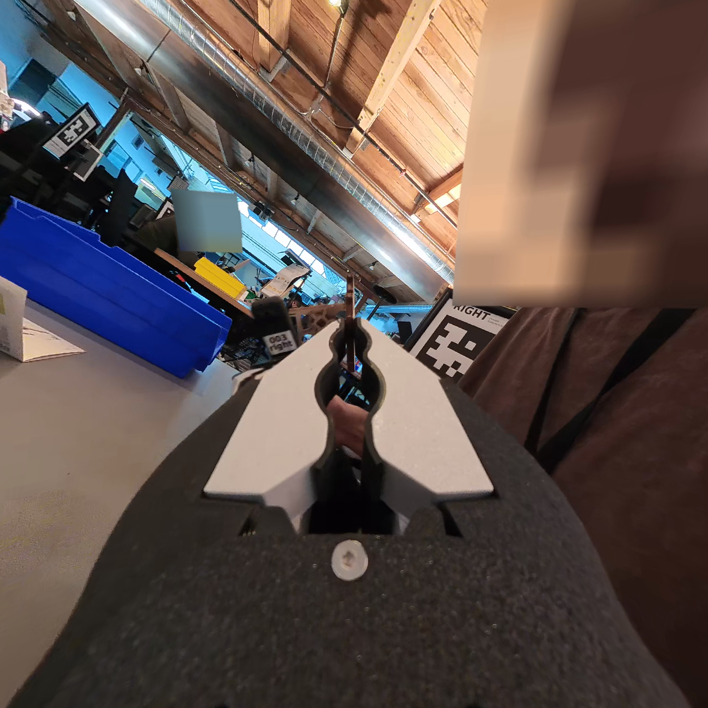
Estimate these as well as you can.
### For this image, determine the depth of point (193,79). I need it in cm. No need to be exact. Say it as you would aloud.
Three hundred sixty-four centimetres.

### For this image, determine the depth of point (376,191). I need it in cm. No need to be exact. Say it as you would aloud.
Three hundred seventy-seven centimetres.

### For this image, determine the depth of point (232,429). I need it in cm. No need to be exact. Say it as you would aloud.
Eight centimetres.

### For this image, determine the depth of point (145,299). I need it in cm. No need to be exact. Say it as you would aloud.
Forty-two centimetres.

